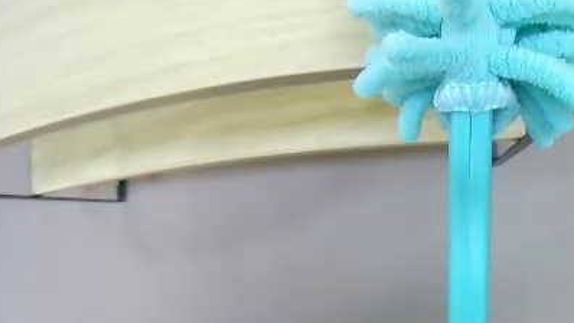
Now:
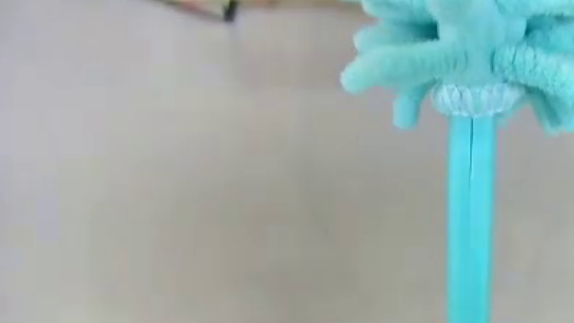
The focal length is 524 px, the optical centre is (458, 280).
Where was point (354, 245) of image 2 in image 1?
out of view
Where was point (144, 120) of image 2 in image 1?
[71, 300]
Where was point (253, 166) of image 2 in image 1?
out of view
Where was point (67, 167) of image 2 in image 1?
out of view
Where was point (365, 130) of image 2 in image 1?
[254, 290]
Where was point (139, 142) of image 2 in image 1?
[69, 320]
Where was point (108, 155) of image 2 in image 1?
out of view
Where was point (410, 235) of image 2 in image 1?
out of view
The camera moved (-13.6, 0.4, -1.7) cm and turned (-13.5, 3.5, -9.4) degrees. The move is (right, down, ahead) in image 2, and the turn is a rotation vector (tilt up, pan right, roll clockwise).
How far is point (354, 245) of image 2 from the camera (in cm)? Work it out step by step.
In image 1: out of view, so can't triangulate
Depth ≈ 53.4 cm
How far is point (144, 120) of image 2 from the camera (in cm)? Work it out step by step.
In image 1: (71, 300)
Lens distortion: too large to triangulate
Depth ≈ 45.8 cm
